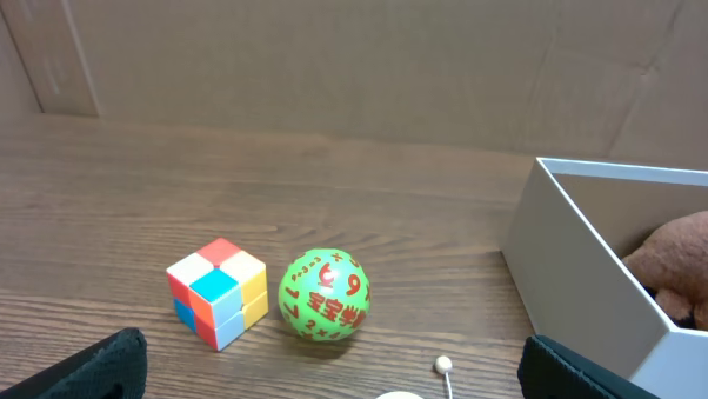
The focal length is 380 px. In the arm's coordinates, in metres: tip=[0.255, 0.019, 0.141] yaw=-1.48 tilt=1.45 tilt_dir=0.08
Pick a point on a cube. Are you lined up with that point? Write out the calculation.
Cube: at (219, 292)
Going straight down, the gripper lands: below the image
Offset right in the image ≈ -0.070 m
Offset up in the image ≈ 0.118 m
Image right, in the arm's axes = (cos(yaw), sin(yaw)) = (cos(-1.48), sin(-1.48)) = (0.091, -0.996)
Image up, in the arm's axes = (-sin(yaw), cos(yaw)) = (0.996, 0.091)
Move = offset right * image right + offset up * image up = -0.070 * (0.091, -0.996) + 0.118 * (0.996, 0.091) = (0.111, 0.080) m
New position = tip + move = (0.255, 0.019) + (0.111, 0.080) = (0.366, 0.099) m
Distance to move = sqrt(0.111^2 + 0.080^2) = 0.137 m
Lined up (within 0.02 m)? 0.137 >= 0.02, so no
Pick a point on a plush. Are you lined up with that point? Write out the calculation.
Plush: at (676, 265)
Going straight down, the gripper lands: below the image
Offset right in the image ≈ 0.276 m
Offset up in the image ≈ 0.166 m
Image right, in the arm's axes = (cos(yaw), sin(yaw)) = (cos(-1.48), sin(-1.48)) = (0.091, -0.996)
Image up, in the arm's axes = (-sin(yaw), cos(yaw)) = (0.996, 0.091)
Move = offset right * image right + offset up * image up = 0.276 * (0.091, -0.996) + 0.166 * (0.996, 0.091) = (0.190, -0.260) m
New position = tip + move = (0.255, 0.019) + (0.190, -0.260) = (0.445, -0.241) m
Distance to move = sqrt(0.190^2 + (-0.260)^2) = 0.322 m
Lined up (within 0.02 m)? 0.322 >= 0.02, so no
